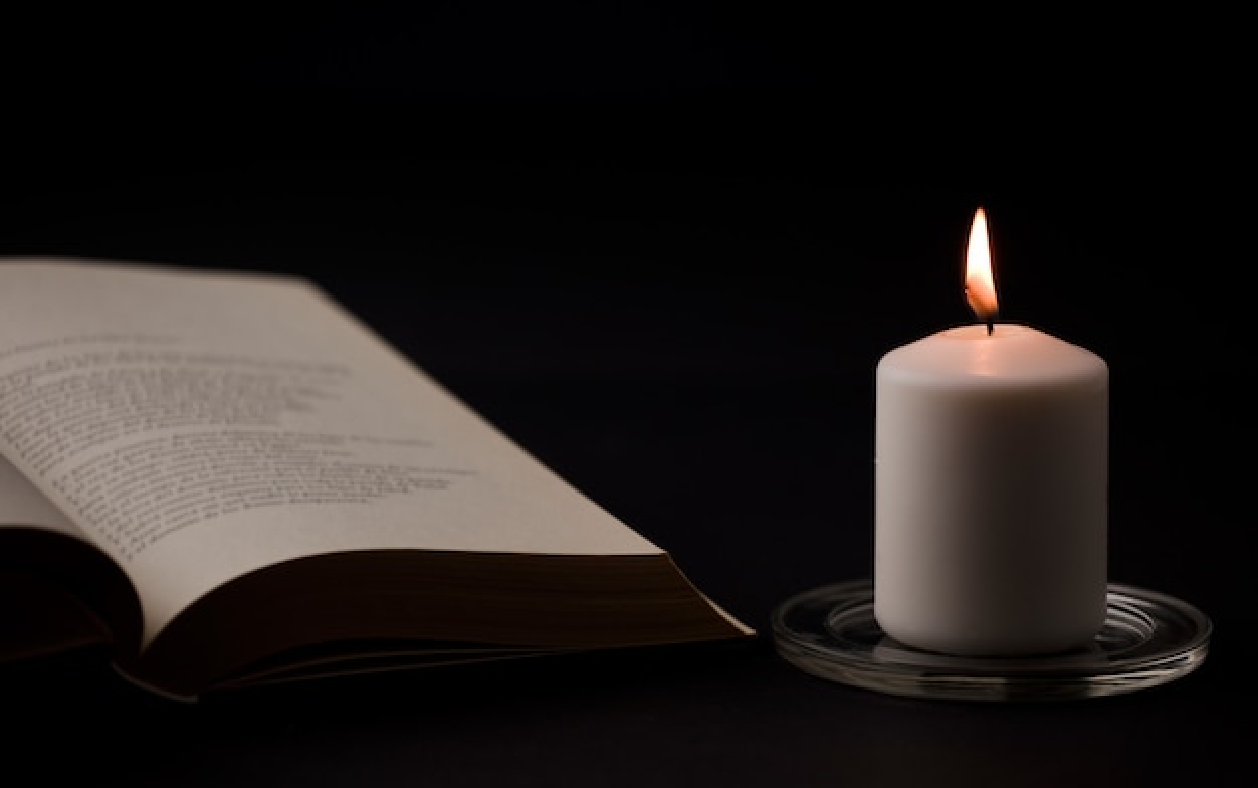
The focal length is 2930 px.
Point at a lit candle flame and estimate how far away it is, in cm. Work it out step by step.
Position in the image: (979, 272)
Edges: (977, 210), (987, 332)
Size in the image = √((987 - 977)² + (332 - 210)²) = 122 px
Real size ≈ 2.9 cm
Depth = focal length · real size / size in the image = 2930 · 2.9 / 122 = 69.6 cm
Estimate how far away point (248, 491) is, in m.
0.731
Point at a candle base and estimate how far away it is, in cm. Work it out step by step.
Position in the image: (909, 672)
Edges: (776, 648), (1202, 656)
Size in the image = √((1202 - 776)² + (656 - 648)²) = 426 px
Real size ≈ 10.0 cm
Depth = focal length · real size / size in the image = 2930 · 10.0 / 426 = 68.8 cm
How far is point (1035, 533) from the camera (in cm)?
67.3
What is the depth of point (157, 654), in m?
0.669
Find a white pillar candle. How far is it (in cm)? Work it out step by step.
Position in the image: (991, 485)
Edges: (979, 212), (991, 654)
Size in the image = √((991 - 979)² + (654 - 212)²) = 442 px
Real size ≈ 10.2 cm
Depth = focal length · real size / size in the image = 2930 · 10.2 / 442 = 67.6 cm
